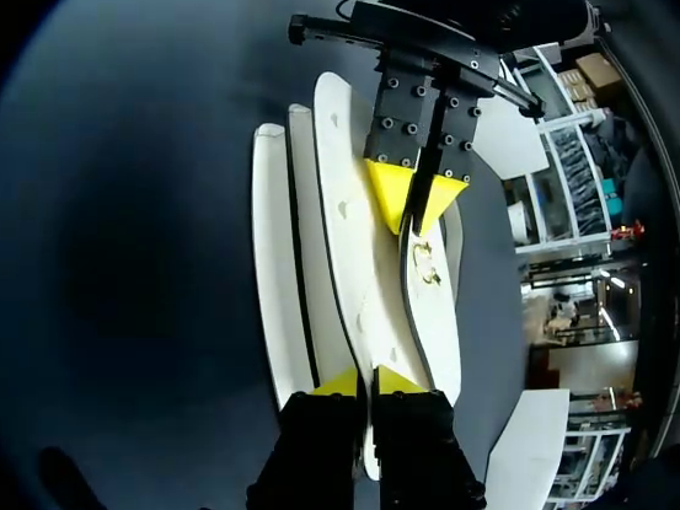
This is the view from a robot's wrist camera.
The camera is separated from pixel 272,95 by 16 centimeters.
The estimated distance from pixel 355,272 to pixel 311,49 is 23 centimeters.
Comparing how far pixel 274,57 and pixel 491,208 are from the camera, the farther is pixel 491,208.
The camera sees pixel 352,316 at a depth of 9 centimeters.
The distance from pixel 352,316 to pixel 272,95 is 16 centimeters.
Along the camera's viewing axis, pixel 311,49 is 19 centimeters out.
